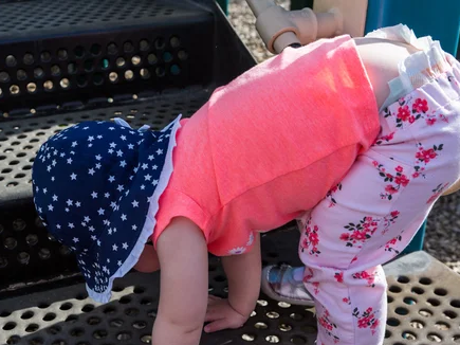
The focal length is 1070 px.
width of the navy blue sun hat in scene: 19.2 cm
estimated 3D distance, the navy blue sun hat seen at (103, 193) to the coral pink shirt seen at (271, 144): 18.9 cm
